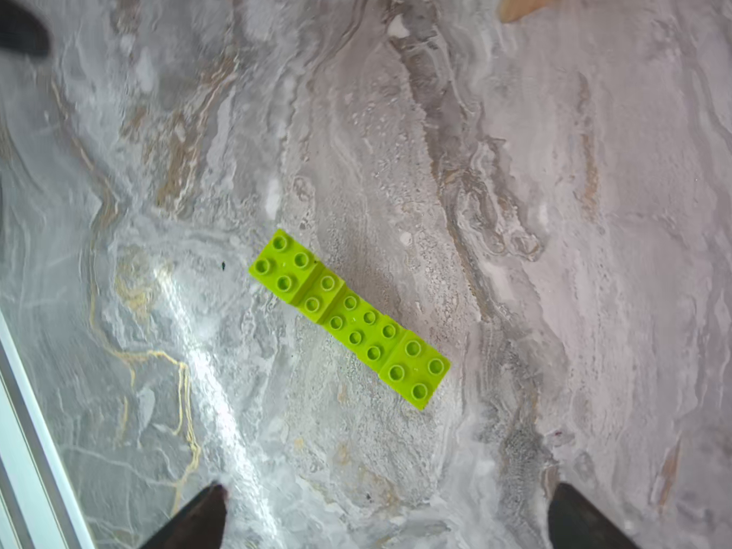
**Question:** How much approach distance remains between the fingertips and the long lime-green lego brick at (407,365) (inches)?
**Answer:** 4.4in

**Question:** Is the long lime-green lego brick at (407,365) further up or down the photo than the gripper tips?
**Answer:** up

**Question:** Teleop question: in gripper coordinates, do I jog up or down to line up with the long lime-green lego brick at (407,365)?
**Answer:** down

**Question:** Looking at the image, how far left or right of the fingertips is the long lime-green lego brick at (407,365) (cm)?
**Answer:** right: 1.4cm

